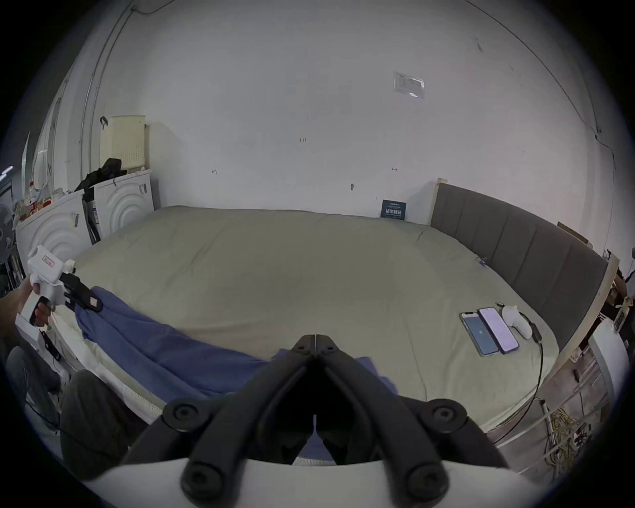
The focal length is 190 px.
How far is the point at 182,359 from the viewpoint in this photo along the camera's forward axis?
209mm

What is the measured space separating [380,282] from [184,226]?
0.929m

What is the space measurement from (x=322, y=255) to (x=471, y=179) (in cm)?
136.8

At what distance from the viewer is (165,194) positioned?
3.915 ft

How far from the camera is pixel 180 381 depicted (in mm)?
180

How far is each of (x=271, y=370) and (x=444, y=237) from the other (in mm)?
1048

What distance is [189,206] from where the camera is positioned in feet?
3.865

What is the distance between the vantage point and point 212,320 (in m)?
0.335

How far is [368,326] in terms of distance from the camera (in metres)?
0.367

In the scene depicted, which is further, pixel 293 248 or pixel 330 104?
pixel 330 104

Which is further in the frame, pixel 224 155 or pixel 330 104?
pixel 224 155

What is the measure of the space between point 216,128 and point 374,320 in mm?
1439

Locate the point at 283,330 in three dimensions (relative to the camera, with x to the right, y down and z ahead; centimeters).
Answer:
(-6.6, 14.7, 34.2)

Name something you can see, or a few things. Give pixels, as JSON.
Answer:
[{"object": "padded grey headboard", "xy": [515, 240]}]

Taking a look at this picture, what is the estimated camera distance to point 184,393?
162mm

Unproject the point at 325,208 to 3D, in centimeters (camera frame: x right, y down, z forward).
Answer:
(5.6, -30.7, 122.9)

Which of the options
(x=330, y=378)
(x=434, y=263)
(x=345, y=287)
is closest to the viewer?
(x=330, y=378)

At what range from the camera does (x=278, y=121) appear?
0.980 metres
